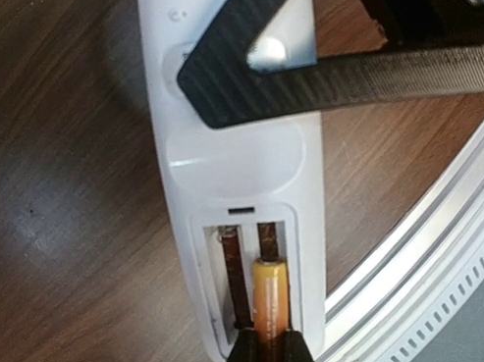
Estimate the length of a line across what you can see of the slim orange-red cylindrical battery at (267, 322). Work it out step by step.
Physical span ≈ 1.0 cm
Edges: (253, 322), (289, 322)
Span in the image = 289 − 253 = 36 px
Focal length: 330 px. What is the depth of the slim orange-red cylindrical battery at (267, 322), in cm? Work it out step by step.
Depth = focal length × physical span ÷ span in the image = 330 × 1.0 ÷ 36 = 9.2 cm
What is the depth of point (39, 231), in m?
0.175
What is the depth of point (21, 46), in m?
0.157
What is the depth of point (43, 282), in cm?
17.9
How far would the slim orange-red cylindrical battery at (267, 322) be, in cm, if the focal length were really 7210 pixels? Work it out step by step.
Depth = focal length × physical span ÷ span in the image = 7210 × 1.0 ÷ 36 = 200.3 cm
